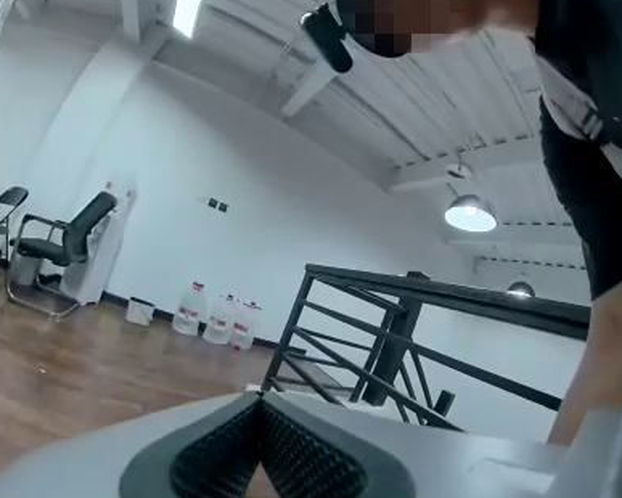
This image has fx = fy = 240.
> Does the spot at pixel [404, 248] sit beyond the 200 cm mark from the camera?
yep
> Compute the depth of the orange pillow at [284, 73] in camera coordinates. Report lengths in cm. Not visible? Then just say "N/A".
N/A
